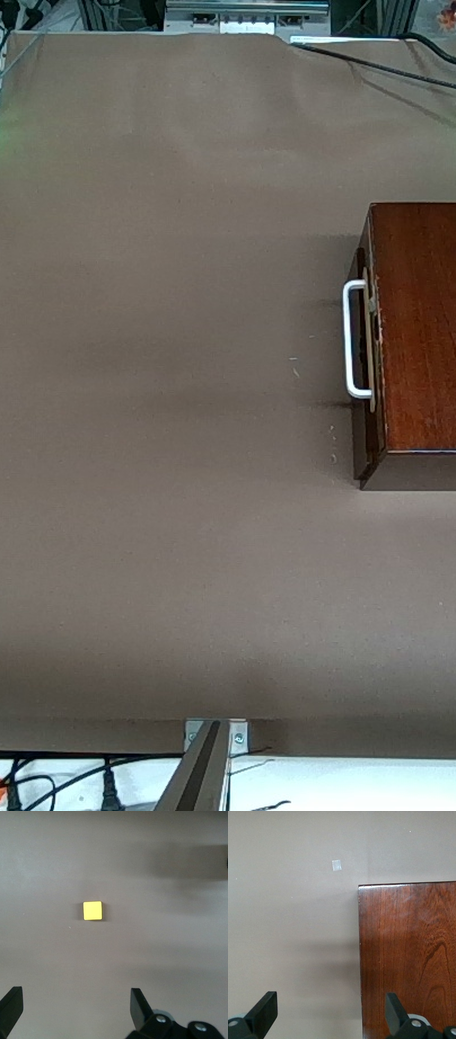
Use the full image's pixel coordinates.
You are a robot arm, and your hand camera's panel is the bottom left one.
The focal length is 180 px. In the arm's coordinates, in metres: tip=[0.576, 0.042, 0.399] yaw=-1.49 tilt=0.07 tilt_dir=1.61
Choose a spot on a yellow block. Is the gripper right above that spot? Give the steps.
Yellow block: pixel (93, 911)
Where the gripper would land: (95, 930)
Gap right in the picture ≈ -0.003 m
Gap up in the picture ≈ 0.061 m
Picture right, in the arm's axes = (cos(yaw), sin(yaw)) = (cos(-1.49), sin(-1.49)) = (0.081, -0.997)
Picture up, in the arm's axes = (-sin(yaw), cos(yaw)) = (0.997, 0.081)
Move = gap right × picture right + gap up × picture up = -0.003 × (0.081, -0.997) + 0.061 × (0.997, 0.081) = (0.061, 0.008) m
New position = tip + move = (0.576, 0.042) + (0.061, 0.008) = (0.637, 0.050) m
Distance to move = √(0.061² + 0.008²) = 0.062 m
Lined up (within 0.02 m)? 0.062 ≥ 0.02, so no
